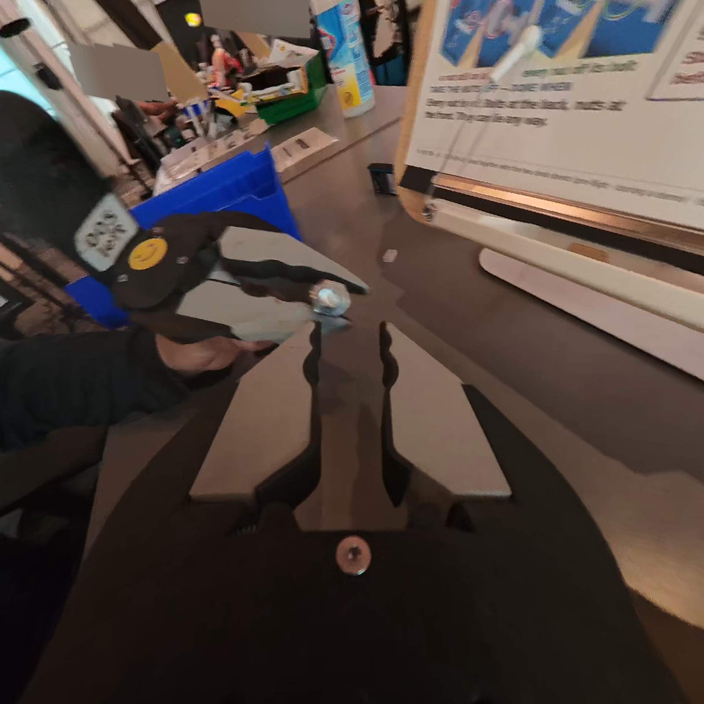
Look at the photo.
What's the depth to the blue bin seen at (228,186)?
about 48.8 centimetres
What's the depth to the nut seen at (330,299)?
about 13.6 centimetres
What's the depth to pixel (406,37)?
about 263.3 centimetres
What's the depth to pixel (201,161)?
about 104.8 centimetres
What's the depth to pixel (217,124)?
about 128.0 centimetres
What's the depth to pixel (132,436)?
about 30.4 centimetres
